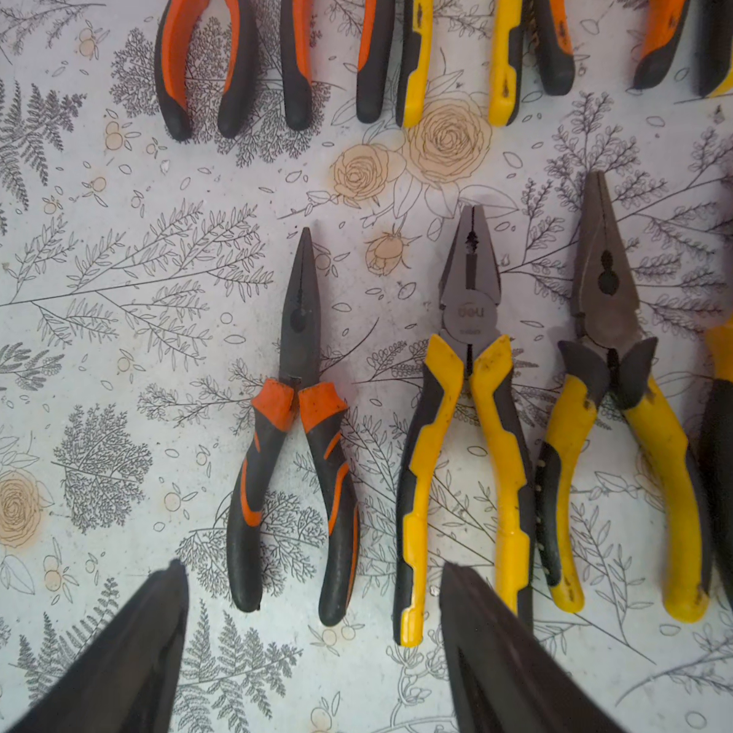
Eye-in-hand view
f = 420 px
### left shift needed to align gripper with the yellow-and-black pliers at pixel x=503, y=445?
nope

### Distance from the jaw tips to the yellow-and-black pliers at pixel x=503, y=445 along the approach axis, in m? Round it.
0.07 m

